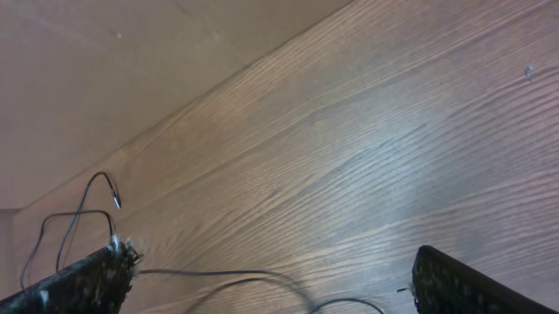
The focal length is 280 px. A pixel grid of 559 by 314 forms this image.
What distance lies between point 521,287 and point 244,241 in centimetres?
41.3

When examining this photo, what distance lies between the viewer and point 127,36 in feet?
1.40

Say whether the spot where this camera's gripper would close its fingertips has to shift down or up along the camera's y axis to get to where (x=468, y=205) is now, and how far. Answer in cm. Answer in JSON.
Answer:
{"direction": "down", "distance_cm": 3.5}

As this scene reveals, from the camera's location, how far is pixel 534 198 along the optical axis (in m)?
0.37

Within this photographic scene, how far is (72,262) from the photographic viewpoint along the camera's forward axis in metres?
0.72

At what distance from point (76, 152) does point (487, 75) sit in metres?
0.82

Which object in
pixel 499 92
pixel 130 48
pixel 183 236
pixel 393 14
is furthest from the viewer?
pixel 183 236

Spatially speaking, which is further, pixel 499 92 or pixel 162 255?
pixel 162 255

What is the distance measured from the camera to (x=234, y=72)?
589 mm

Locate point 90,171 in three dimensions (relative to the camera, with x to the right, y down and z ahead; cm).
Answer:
(-49.1, 4.1, 74.0)

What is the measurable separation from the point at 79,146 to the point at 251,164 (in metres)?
0.42

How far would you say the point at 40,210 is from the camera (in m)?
0.81

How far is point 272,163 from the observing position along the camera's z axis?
531 mm

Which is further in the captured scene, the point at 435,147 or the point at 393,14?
the point at 393,14

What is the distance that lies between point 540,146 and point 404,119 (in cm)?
17.1

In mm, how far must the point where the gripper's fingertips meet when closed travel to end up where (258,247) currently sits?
445

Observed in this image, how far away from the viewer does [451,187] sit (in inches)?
16.10

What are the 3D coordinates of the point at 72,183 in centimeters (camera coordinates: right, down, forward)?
(-55.8, 7.6, 76.5)

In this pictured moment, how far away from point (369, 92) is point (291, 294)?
0.37m

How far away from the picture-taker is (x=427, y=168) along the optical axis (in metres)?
0.42

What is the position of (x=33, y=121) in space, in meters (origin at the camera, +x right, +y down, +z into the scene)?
(-0.451, -0.063, 0.521)

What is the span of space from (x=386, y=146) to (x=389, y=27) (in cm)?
20.6

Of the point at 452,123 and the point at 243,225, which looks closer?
the point at 452,123

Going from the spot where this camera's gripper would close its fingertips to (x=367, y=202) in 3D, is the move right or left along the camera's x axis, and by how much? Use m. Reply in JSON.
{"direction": "right", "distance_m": 0.144}

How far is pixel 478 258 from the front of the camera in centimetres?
38.4

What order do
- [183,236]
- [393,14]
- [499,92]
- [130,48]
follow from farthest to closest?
[183,236] > [393,14] > [130,48] > [499,92]

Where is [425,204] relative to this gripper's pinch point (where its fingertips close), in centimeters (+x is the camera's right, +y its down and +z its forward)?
(22.1, 3.8, 32.4)
